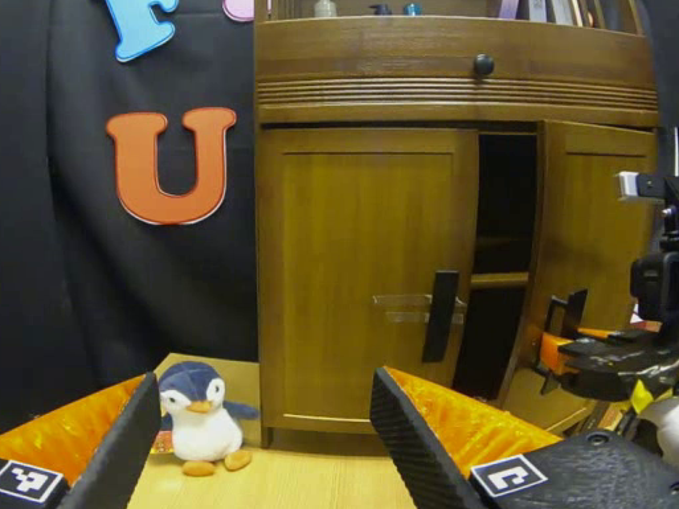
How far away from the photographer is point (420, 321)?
0.539 m

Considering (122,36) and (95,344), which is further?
(95,344)

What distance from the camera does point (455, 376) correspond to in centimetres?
56.0

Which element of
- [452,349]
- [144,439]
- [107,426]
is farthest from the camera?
[452,349]

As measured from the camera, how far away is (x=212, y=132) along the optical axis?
86.2 centimetres

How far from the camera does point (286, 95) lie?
45.6 cm

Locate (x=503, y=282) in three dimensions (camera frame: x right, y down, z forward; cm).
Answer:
(21.0, 4.5, 51.3)

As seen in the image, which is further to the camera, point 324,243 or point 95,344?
point 95,344

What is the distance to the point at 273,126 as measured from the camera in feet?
1.537

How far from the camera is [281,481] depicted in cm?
58.4

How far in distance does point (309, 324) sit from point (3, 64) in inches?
32.02

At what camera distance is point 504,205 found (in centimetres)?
50.3

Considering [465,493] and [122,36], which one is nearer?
[465,493]

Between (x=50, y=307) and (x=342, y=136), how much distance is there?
75.9 cm

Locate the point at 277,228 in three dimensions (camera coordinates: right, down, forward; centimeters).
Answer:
(-7.5, -3.6, 50.8)

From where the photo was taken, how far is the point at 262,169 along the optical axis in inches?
19.11

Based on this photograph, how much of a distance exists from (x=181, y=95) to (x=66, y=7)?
416 mm

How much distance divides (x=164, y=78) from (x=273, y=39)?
0.519 meters

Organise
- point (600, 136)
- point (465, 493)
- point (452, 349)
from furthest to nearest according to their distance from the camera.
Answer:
point (452, 349), point (600, 136), point (465, 493)

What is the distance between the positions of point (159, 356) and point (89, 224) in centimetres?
42.2

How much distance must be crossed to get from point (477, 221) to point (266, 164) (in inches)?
10.50

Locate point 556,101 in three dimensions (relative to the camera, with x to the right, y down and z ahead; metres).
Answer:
(0.277, -0.199, 0.444)

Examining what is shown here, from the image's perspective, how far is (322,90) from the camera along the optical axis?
45.4cm
